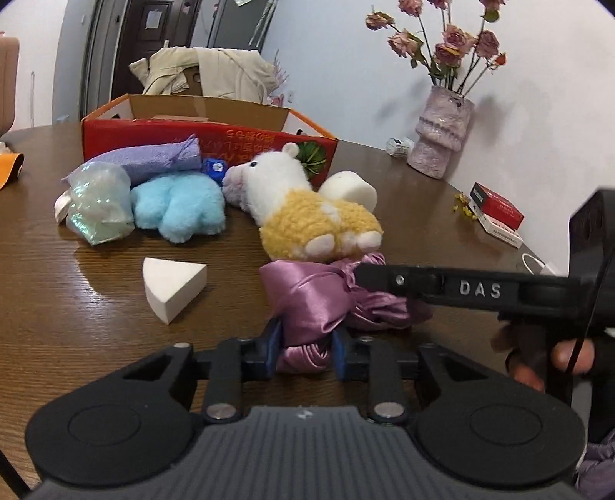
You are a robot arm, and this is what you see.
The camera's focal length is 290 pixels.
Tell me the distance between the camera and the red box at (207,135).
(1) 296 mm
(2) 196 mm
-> 1
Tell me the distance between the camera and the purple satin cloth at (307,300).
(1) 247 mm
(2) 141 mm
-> 2
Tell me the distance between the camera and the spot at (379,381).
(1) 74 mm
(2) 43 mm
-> 1
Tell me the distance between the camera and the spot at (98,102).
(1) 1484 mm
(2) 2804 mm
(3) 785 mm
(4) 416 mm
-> 2
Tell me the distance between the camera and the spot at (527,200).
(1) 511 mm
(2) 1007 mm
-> 1
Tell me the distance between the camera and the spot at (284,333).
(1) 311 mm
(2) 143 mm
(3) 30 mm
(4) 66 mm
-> 2
